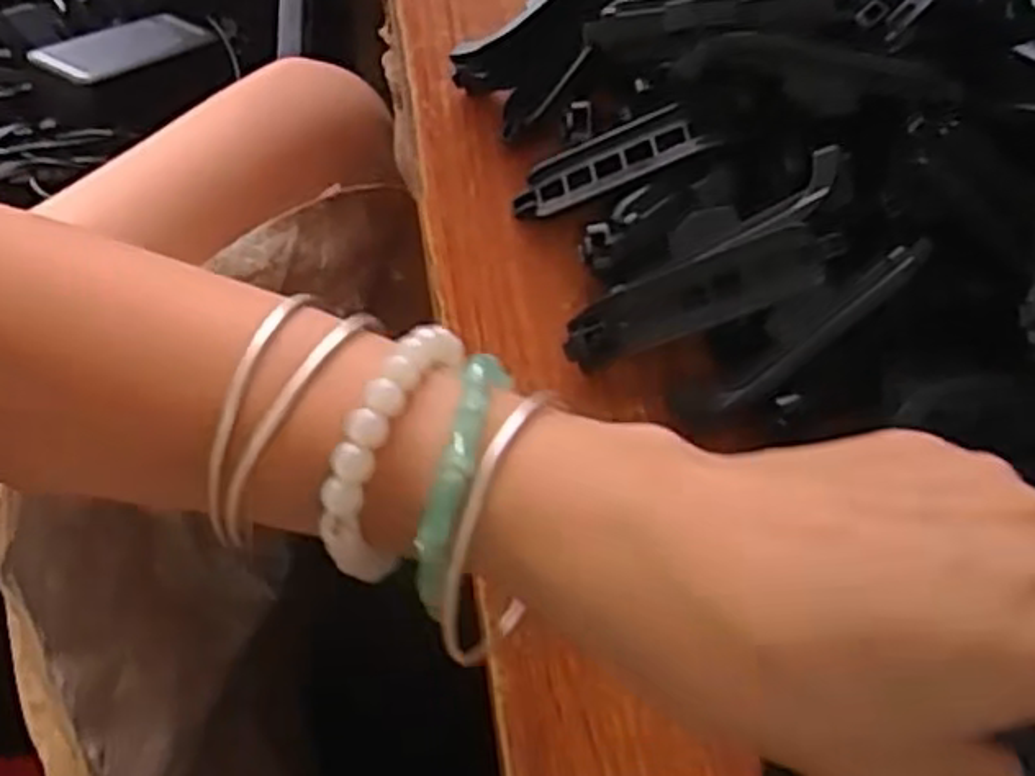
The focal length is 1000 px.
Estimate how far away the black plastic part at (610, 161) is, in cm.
29.1
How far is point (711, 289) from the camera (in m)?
0.263
